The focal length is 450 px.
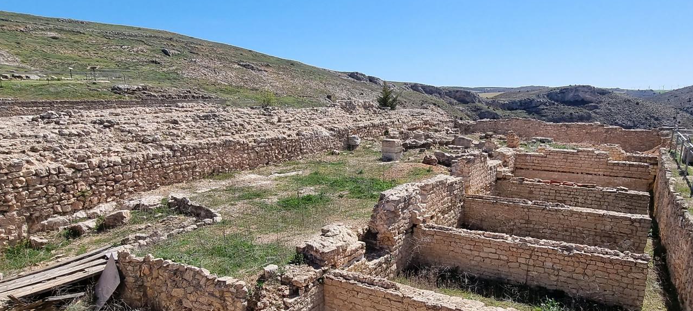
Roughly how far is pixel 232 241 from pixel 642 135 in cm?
2371

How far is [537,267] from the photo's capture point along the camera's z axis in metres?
7.82

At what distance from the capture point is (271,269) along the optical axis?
6.62 meters

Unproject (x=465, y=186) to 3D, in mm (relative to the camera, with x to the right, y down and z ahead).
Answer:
(3357, 884, 12307)

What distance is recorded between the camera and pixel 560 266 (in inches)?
299

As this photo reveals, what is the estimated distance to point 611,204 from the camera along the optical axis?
11.4 meters

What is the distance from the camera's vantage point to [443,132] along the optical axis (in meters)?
27.4

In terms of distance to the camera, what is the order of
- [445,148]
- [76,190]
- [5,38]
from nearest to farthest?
[76,190] < [445,148] < [5,38]

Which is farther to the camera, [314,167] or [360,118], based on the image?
[360,118]

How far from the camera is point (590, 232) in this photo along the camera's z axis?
9481 millimetres

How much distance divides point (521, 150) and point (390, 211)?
40.2 ft

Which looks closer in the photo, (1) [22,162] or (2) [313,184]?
(1) [22,162]

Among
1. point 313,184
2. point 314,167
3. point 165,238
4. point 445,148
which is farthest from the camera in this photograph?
point 445,148

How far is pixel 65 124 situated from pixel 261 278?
10.4m

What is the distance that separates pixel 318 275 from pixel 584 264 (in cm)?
453

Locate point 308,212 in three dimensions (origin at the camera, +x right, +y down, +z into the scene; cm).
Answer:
(-83, 132, 1028)

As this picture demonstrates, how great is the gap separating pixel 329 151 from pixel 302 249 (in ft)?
45.6

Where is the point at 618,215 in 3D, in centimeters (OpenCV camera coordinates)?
(588, 130, 917)

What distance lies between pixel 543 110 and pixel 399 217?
1965 inches

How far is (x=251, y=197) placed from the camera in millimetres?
12146

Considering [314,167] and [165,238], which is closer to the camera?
[165,238]

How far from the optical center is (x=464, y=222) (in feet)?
38.2

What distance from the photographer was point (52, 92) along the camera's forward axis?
1076 inches
